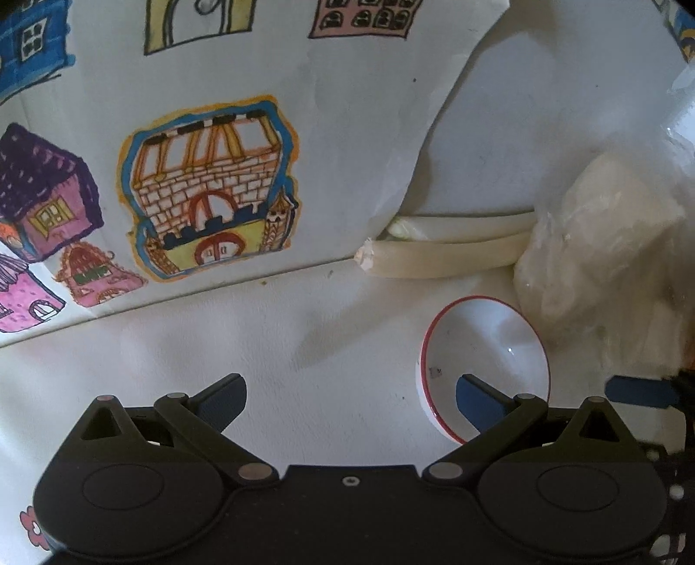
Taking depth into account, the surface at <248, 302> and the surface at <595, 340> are 11.0 inches apart.
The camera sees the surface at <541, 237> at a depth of 6.6 inches.
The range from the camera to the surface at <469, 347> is 7.9 inches.
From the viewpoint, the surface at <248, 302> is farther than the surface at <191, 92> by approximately 4.1 inches.
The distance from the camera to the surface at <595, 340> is 8.8 inches.
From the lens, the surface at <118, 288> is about 5.7 inches away.
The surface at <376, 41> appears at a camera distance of 3.4 inches.
